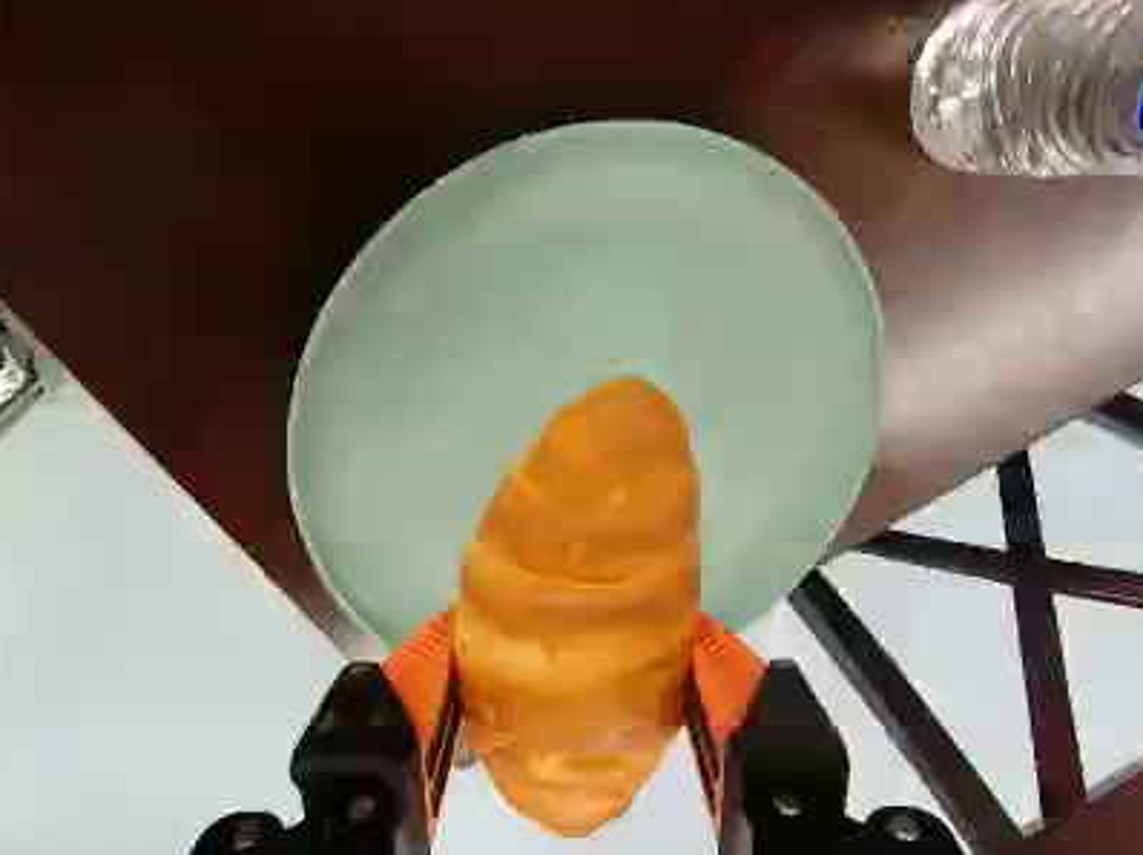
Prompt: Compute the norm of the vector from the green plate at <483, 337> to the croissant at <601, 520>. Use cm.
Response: 13.5

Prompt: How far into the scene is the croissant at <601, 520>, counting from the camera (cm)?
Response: 14.9

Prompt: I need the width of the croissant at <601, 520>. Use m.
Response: 0.057

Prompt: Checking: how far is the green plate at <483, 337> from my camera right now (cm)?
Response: 26.1

